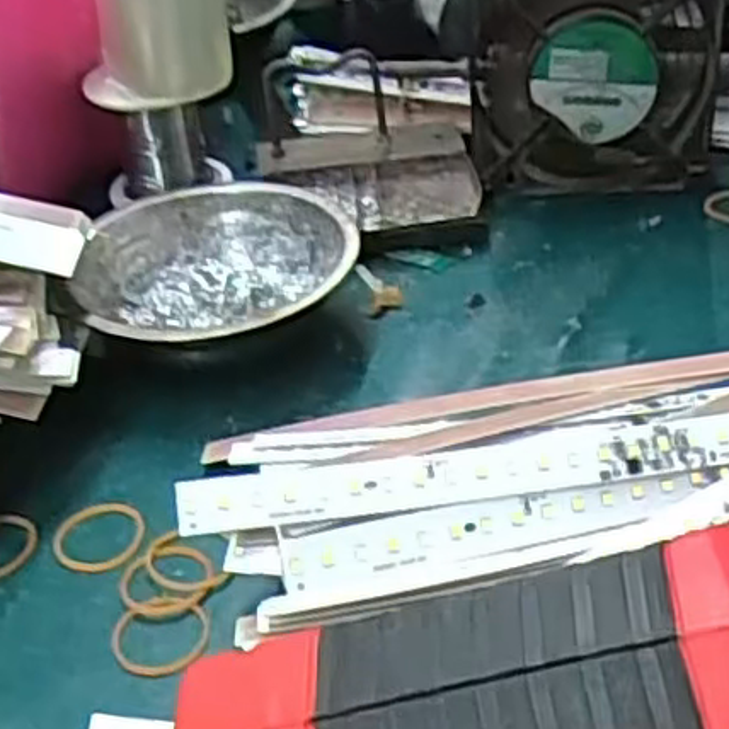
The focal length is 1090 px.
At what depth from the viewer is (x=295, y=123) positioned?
646mm

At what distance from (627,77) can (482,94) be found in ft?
0.333

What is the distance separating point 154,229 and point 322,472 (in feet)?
0.762

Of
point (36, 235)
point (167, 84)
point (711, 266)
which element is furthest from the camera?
point (167, 84)

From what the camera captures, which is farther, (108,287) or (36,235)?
(108,287)

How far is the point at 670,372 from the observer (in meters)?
0.403

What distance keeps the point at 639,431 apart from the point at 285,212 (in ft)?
0.772

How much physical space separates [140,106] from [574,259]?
23.5 cm

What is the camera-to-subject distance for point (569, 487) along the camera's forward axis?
34.1cm

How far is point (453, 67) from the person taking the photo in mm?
604

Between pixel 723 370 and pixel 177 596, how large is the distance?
0.698 feet

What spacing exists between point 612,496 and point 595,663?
0.231m

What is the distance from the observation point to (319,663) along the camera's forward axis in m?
0.131

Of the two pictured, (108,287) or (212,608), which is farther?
(108,287)

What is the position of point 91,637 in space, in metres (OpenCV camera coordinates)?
(-0.088, 0.088, 0.353)

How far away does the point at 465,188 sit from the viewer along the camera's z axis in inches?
22.28

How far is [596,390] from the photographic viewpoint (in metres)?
0.398

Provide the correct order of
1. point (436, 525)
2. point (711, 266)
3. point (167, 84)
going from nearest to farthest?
point (436, 525) → point (711, 266) → point (167, 84)

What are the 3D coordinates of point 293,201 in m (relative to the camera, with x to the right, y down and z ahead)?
(-0.033, -0.077, 0.523)

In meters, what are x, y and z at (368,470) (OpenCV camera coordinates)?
(0.001, 0.033, 0.340)

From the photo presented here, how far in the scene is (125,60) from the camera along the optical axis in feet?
1.815

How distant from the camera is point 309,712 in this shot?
12.8 cm
